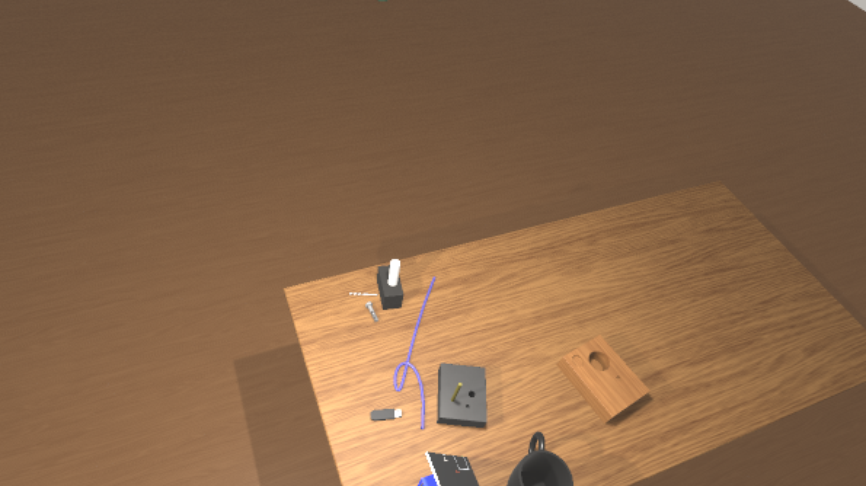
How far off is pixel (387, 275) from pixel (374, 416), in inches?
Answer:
10
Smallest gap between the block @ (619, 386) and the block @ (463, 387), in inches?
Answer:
6
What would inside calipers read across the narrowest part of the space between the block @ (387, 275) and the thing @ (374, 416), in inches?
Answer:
8
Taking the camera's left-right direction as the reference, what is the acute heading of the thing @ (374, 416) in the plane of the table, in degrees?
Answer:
9
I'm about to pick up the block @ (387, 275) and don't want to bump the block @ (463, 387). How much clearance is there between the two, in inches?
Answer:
6
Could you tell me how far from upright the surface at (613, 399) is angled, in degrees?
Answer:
90
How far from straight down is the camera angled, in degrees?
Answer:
40
